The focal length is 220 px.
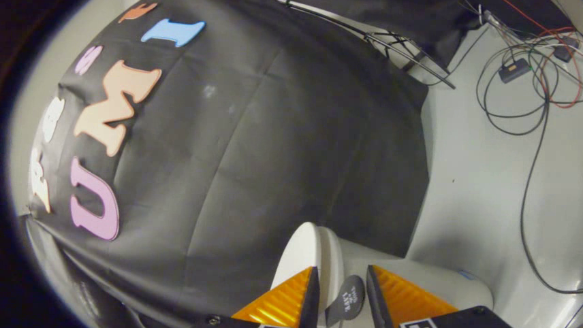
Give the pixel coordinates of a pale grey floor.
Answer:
[480,179]

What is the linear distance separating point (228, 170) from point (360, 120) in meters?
0.41

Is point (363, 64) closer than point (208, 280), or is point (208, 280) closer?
point (208, 280)

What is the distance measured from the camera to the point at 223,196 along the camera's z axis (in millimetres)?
569

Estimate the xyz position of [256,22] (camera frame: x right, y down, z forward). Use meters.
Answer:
(-0.171, -0.588, 0.631)

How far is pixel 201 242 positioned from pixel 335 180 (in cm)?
44.0

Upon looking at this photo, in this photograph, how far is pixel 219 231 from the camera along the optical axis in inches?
22.00

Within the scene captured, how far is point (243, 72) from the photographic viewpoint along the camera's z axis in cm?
61.1

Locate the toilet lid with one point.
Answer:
(309,251)

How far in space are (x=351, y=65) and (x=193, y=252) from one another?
0.84 m

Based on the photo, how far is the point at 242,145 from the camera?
584mm

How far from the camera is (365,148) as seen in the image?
0.61m

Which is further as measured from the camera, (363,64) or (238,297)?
(363,64)

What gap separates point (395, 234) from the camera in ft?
1.88

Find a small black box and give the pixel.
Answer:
[515,70]

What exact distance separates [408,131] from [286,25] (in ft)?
2.06

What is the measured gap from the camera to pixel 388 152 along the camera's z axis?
617 millimetres

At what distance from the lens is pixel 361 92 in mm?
639

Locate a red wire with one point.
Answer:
(566,67)

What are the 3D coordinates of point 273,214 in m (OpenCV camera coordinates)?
(-0.052, 0.152, 0.567)
